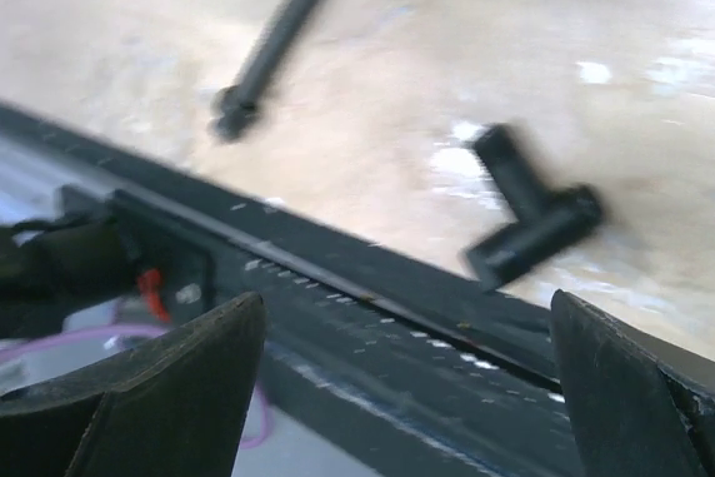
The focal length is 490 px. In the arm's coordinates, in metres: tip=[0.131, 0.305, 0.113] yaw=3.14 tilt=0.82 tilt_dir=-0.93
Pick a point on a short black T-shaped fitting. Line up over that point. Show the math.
Short black T-shaped fitting: pixel (554, 218)
Spot straight below the gripper: (506, 248)
Offset right in the image ≈ 0.019 m
Offset up in the image ≈ 0.015 m
Image right, in the arm's axes = (cos(yaw), sin(yaw)) = (cos(3.14), sin(3.14)) = (-1.000, 0.002)
Image up, in the arm's axes = (-sin(yaw), cos(yaw)) = (-0.002, -1.000)
Move = offset right × image right + offset up × image up = 0.019 × (-1.000, 0.002) + 0.015 × (-0.002, -1.000) = (-0.019, -0.015) m
New position = tip + move = (0.131, 0.305) + (-0.019, -0.015) = (0.112, 0.290) m
Length of the move = √((-0.019)² + (-0.015)²) = 0.024 m
Lined up to begin with (within 0.02 m)? 0.024 ≥ 0.02, so no
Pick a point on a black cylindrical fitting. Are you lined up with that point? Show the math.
Black cylindrical fitting: pixel (526, 194)
Spot straight below the gripper: (506, 248)
Offset right in the image ≈ 0.007 m
Offset up in the image ≈ 0.024 m
Image right, in the arm's axes = (cos(yaw), sin(yaw)) = (cos(3.14), sin(3.14)) = (-1.000, 0.002)
Image up, in the arm's axes = (-sin(yaw), cos(yaw)) = (-0.002, -1.000)
Move = offset right × image right + offset up × image up = 0.007 × (-1.000, 0.002) + 0.024 × (-0.002, -1.000) = (-0.007, -0.024) m
New position = tip + move = (0.131, 0.305) + (-0.007, -0.024) = (0.124, 0.281) m
Length of the move = √((-0.007)² + (-0.024)²) = 0.025 m
Lined up (within 0.02 m)? 0.025 ≥ 0.02, so no
